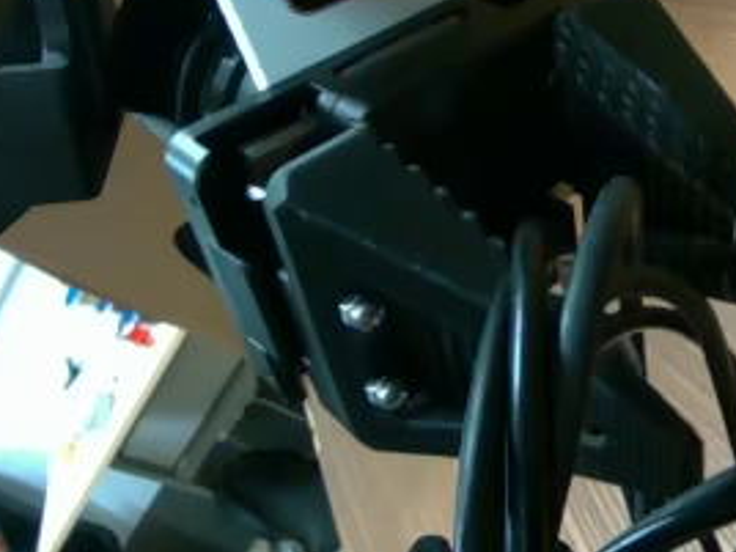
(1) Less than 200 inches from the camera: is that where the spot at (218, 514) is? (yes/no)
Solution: yes
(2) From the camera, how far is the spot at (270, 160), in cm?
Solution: Approximately 16.0 centimetres.
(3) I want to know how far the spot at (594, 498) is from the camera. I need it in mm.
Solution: The spot at (594, 498) sits about 517 millimetres away.
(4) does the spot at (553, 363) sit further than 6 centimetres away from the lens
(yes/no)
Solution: yes
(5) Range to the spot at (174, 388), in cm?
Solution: Looks like 256.8 centimetres.
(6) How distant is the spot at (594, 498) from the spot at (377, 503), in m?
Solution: Roughly 0.270 metres in a straight line.
